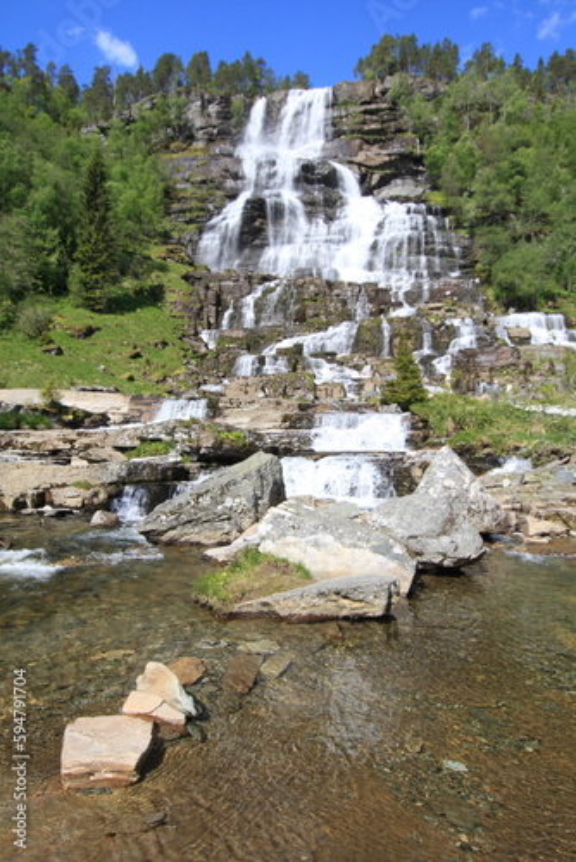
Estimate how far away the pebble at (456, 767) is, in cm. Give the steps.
Endpoints: (442, 763), (467, 770)
Actual span ≈ 22.2 cm
Span in pixels = √((467 - 442)² + (770 - 763)²) = 26 px
Focal length ≈ 510 px
Depth = focal length × actual span / span in pixels = 510 × 22.2 / 26 = 435.5 cm
